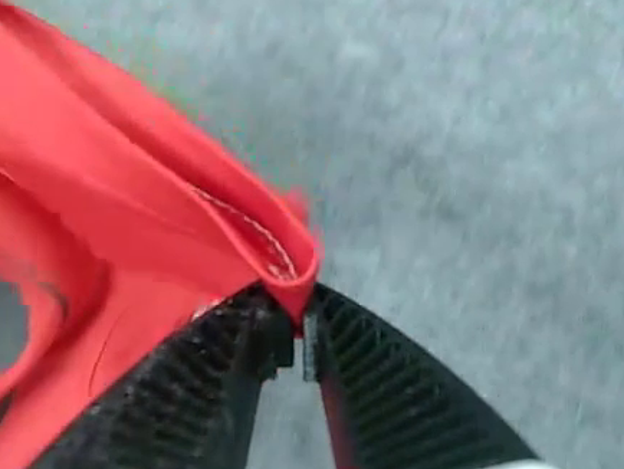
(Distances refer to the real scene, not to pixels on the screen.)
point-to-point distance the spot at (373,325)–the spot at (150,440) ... 5 cm.
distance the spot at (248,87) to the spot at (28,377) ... 14 cm.
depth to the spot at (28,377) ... 23 cm.
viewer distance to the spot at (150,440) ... 9 cm.
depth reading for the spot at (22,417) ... 23 cm.
